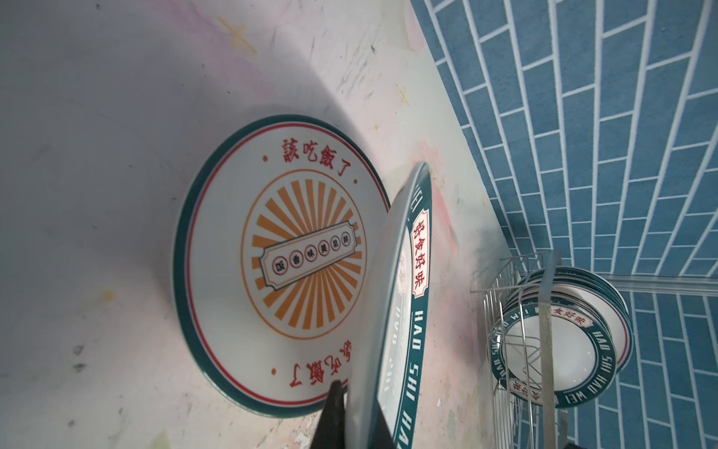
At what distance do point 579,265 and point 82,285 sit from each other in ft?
3.336

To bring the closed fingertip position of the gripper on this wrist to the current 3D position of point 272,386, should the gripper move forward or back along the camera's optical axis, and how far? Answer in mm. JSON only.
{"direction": "forward", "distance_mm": 54}

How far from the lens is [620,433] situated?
62.1 cm

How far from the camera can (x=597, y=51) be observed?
32.3 centimetres

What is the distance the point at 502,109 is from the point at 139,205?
0.506m

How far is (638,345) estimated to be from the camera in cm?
66.3

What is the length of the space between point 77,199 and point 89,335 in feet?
0.169

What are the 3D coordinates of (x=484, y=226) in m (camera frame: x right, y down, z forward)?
(0.284, -0.037, 0.526)

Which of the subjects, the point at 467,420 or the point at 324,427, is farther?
the point at 467,420

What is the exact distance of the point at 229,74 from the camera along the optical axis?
0.146 m

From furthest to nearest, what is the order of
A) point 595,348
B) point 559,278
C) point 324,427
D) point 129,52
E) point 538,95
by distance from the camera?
point 559,278 > point 595,348 > point 538,95 > point 129,52 > point 324,427

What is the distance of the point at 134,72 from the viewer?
0.115 m

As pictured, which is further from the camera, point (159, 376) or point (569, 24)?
point (569, 24)

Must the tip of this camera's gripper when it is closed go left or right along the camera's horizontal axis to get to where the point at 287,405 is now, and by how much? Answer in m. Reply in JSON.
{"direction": "left", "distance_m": 0.036}

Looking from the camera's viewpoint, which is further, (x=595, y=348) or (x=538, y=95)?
(x=595, y=348)

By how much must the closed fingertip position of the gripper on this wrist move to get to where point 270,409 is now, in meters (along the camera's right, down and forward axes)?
(-0.043, 0.035, 0.047)

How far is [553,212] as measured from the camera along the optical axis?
1.925ft

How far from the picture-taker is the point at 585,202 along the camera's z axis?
53.3 cm

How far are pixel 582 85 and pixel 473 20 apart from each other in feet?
0.591

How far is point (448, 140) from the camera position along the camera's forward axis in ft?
1.288

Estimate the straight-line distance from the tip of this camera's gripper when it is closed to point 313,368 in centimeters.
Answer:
9.0

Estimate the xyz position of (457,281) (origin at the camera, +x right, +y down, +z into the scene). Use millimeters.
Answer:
(176, 56, 407)

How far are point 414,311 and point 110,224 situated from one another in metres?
0.180

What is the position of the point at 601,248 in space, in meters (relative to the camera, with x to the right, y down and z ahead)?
(0.647, 0.007, 0.645)

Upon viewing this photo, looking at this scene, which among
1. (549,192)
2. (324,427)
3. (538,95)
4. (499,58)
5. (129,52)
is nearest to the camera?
(324,427)

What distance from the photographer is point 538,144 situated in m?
0.453

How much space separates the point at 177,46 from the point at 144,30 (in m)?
0.013
